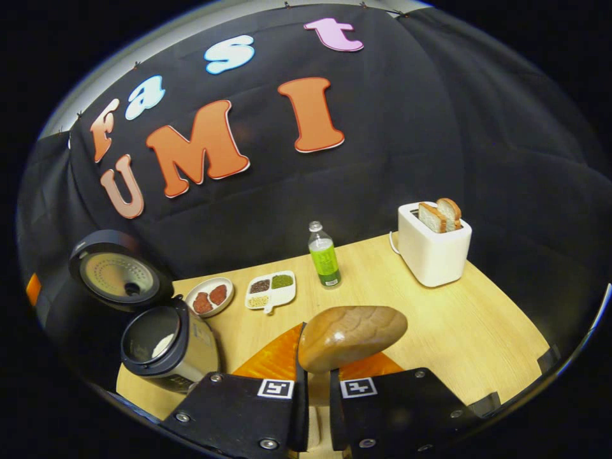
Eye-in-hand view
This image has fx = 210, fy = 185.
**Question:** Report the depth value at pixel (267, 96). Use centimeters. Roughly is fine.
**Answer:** 53 cm.

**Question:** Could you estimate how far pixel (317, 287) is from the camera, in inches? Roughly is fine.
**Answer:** 22 in.

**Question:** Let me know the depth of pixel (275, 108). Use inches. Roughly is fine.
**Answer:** 22 in.

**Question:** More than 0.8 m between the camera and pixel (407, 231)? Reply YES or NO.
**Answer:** NO.

